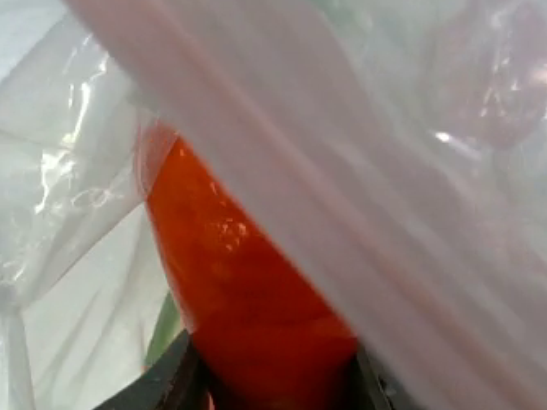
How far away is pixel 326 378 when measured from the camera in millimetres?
117

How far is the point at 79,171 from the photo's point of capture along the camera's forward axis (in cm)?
27.5

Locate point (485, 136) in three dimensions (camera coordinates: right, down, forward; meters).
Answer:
(0.088, -0.028, 0.266)

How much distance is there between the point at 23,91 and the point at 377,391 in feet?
0.76

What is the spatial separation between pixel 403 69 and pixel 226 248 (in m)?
0.19

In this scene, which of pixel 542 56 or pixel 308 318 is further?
pixel 542 56

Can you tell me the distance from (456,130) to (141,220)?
0.449 feet

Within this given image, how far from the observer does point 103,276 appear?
0.897 feet

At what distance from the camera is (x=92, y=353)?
0.27m

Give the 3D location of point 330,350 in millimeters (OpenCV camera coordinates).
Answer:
(10, 27, 116)

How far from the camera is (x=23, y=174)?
27.7cm

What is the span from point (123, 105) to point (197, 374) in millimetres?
187

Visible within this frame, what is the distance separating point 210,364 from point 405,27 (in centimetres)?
19.9

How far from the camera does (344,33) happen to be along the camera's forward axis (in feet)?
0.90

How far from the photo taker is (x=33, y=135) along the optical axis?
27.8 cm

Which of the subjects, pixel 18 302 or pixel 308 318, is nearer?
pixel 308 318

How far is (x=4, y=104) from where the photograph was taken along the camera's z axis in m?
0.28

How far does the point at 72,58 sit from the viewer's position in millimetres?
279

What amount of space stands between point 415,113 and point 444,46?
0.03 metres

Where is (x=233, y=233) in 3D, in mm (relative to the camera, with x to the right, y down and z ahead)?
(-7, 5, 107)
